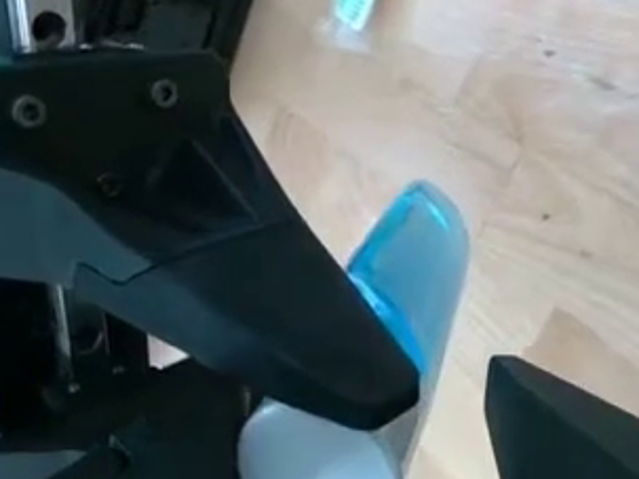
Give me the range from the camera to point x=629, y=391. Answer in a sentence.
The scene depth at point x=629, y=391 is 23.8cm.

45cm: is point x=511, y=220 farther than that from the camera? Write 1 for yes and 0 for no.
0

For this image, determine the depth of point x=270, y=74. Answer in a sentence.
The camera's distance to point x=270, y=74 comes out to 41.4cm.

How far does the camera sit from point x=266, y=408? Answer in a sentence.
The camera sees point x=266, y=408 at a depth of 8.2cm.

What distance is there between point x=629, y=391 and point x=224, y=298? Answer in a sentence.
Between point x=629, y=391 and point x=224, y=298, the distance is 20.1cm.

